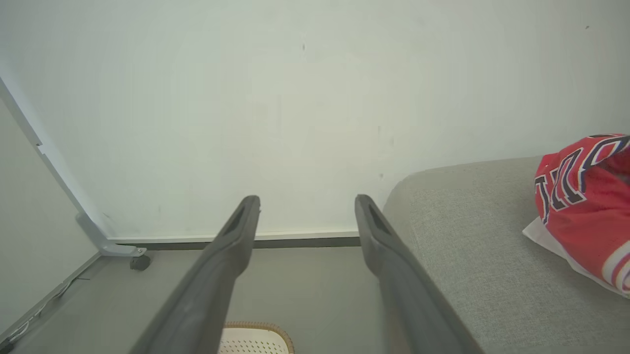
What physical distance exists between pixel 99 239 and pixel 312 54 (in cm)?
98.8

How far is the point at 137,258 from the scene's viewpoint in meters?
0.856

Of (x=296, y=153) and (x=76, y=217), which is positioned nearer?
(x=296, y=153)

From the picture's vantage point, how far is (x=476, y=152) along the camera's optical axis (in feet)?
1.879

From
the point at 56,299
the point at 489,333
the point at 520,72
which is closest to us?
the point at 489,333

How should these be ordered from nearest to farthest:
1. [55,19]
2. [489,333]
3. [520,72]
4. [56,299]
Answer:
[489,333] < [520,72] < [55,19] < [56,299]

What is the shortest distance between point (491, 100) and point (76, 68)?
104.9 cm

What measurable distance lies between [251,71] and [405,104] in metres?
0.366

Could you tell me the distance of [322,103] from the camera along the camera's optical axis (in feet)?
1.891

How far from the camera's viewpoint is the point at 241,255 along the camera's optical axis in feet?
0.298

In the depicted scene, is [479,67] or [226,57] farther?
[226,57]

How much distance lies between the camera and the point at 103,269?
909 millimetres

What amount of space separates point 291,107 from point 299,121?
3.8 centimetres

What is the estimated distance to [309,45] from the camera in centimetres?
51.9

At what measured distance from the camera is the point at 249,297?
0.699 m

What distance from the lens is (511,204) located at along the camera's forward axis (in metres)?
0.320

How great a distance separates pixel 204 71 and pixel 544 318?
73.1 centimetres

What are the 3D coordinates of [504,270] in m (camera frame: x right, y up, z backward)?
(0.197, -0.077, -0.244)

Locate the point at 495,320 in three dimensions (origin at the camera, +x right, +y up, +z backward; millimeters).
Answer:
(163, -112, -211)

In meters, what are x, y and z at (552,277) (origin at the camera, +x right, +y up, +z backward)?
(0.226, -0.077, -0.218)

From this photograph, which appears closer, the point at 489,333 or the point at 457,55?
the point at 489,333

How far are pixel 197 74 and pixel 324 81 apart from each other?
318 millimetres

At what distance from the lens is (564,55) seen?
1.458 feet
